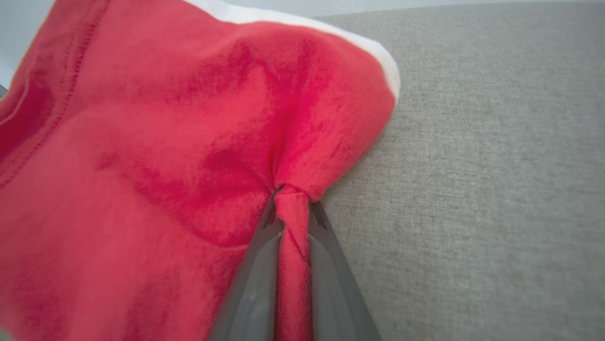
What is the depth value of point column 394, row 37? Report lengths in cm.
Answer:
~13.8 cm
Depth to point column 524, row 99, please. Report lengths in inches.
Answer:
~3.6 in
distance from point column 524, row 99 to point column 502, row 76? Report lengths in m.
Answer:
~0.016 m
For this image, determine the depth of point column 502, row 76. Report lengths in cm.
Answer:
~10.1 cm
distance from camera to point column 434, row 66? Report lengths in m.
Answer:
~0.115 m
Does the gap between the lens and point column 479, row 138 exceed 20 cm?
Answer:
no
